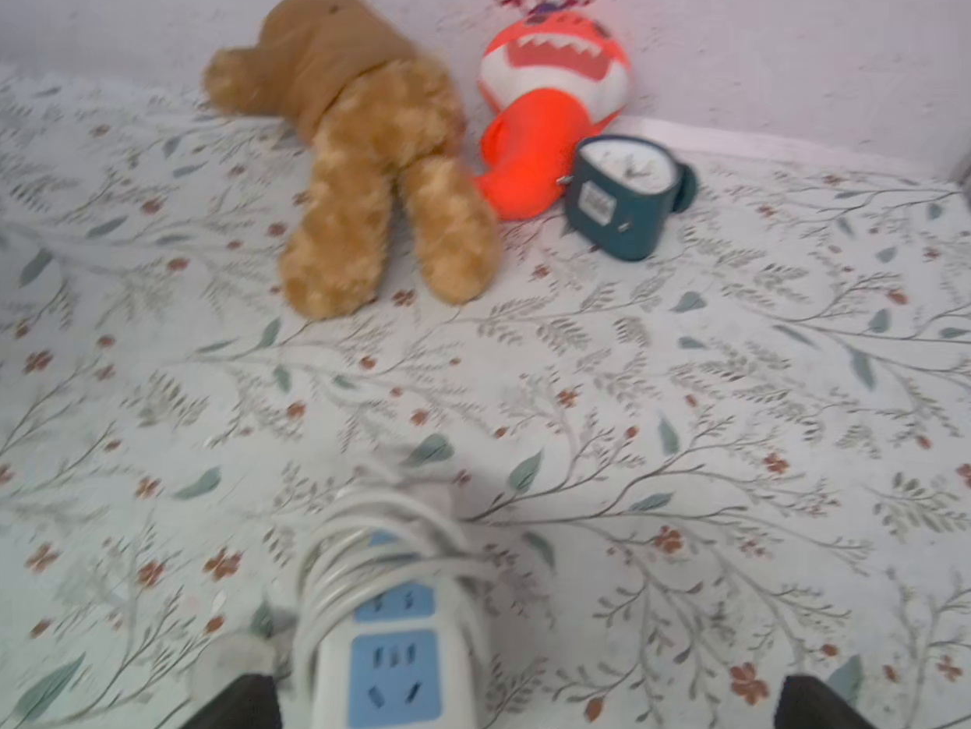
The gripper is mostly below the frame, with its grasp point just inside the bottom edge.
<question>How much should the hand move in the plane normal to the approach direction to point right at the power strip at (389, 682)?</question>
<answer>left 5.5 cm / down 9.0 cm</answer>
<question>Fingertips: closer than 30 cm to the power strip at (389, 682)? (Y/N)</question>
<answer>Y</answer>
